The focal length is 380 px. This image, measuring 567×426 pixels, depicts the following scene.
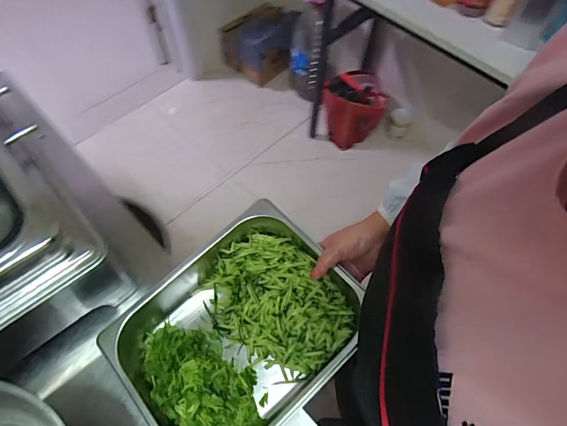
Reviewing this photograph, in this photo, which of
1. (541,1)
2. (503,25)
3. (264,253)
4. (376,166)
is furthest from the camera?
(376,166)

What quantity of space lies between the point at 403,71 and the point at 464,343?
1674mm

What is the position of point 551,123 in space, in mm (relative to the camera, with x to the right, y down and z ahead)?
(160, -53, 224)

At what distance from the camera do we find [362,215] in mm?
1595

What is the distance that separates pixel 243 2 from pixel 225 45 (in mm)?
214

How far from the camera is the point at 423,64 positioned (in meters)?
1.66

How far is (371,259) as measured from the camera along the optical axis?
1.740 ft

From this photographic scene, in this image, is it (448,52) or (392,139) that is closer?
(448,52)

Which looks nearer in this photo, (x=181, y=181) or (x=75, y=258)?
(x=75, y=258)

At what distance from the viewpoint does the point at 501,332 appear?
200mm

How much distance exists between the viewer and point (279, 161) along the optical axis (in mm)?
1738

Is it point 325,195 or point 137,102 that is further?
point 137,102

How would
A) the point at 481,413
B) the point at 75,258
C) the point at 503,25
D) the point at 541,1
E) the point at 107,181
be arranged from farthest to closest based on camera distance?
the point at 107,181 → the point at 503,25 → the point at 541,1 → the point at 75,258 → the point at 481,413

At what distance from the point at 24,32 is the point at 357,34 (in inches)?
60.19

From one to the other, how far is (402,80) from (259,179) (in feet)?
2.54

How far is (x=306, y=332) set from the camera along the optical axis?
20.33 inches

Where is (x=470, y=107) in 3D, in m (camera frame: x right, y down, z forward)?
(0.825, -0.463, 1.666)

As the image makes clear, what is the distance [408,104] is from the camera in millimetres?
1734

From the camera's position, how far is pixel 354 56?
1707mm

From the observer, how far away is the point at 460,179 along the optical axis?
0.28 meters

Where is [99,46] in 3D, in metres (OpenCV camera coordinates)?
(-0.855, -0.775, 1.809)

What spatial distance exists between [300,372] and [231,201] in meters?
1.09

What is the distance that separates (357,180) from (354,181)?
0.048ft
